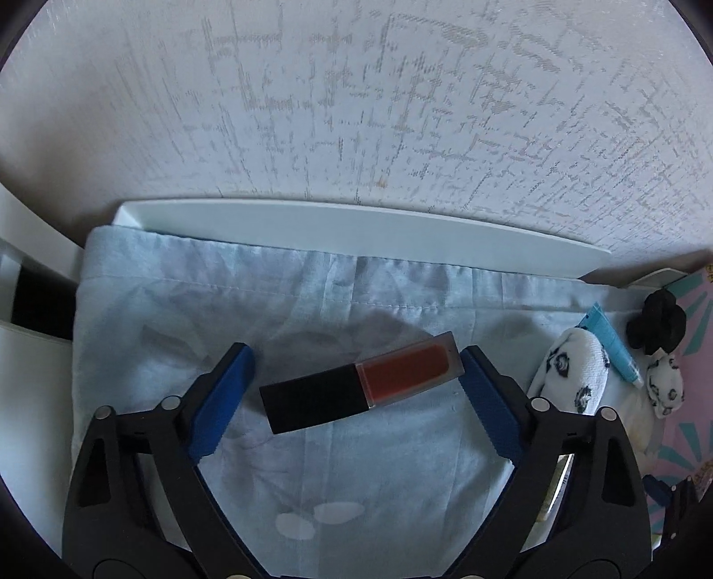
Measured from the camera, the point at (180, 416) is 6.4 centimeters away.
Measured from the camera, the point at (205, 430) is 6.8 centimeters away.
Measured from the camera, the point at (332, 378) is 9.8 centimeters away.
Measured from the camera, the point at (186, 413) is 6.5 centimeters away.
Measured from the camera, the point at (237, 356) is 9.9 centimeters away.
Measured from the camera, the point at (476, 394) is 9.2 centimeters away.
